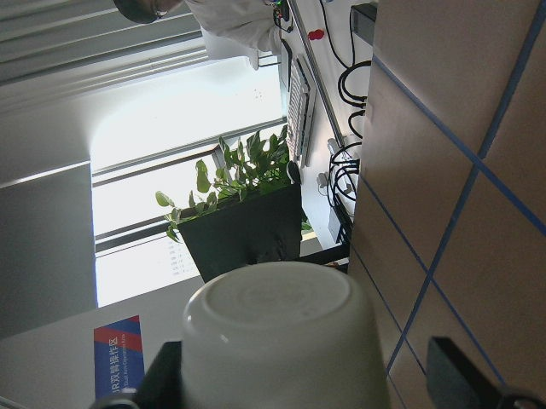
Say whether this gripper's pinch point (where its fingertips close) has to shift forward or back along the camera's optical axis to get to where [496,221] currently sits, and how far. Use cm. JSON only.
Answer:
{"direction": "forward", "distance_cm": 26.2}

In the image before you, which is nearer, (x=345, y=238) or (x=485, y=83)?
(x=485, y=83)

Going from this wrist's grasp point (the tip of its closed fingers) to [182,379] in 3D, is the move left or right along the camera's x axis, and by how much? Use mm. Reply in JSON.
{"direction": "left", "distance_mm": 41}

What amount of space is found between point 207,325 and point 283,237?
1.01m

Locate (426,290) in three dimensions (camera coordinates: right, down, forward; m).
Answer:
(0.241, 0.136, 0.629)

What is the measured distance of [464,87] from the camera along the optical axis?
40.8cm

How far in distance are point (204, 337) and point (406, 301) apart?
0.67m

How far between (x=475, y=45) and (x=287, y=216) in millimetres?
730

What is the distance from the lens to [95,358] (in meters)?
2.42

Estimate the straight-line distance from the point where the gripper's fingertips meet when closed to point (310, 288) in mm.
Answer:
38

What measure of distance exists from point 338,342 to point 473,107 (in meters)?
0.37

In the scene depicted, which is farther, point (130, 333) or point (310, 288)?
point (130, 333)

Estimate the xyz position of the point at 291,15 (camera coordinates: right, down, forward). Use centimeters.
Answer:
(4.5, -51.3, 107.5)

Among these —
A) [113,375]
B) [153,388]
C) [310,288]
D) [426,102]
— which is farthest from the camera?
[113,375]

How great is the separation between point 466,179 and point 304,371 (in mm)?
405

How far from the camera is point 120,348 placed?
245.2 cm

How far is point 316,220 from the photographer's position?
1.50 meters

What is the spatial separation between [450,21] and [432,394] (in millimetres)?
379

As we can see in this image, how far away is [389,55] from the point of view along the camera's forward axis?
0.53m

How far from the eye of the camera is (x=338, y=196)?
1.15 metres

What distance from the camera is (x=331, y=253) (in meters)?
1.14

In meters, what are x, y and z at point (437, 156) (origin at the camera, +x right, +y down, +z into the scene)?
(0.201, -0.060, 0.492)

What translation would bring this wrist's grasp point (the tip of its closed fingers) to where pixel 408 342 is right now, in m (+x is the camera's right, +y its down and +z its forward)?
(0.249, 0.214, 0.617)

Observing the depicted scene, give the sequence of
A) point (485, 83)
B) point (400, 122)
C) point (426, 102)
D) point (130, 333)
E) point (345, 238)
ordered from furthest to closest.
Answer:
1. point (130, 333)
2. point (345, 238)
3. point (400, 122)
4. point (426, 102)
5. point (485, 83)

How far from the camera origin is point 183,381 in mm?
126

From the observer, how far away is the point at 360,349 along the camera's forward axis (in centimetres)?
12.3

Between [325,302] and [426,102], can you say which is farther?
[426,102]
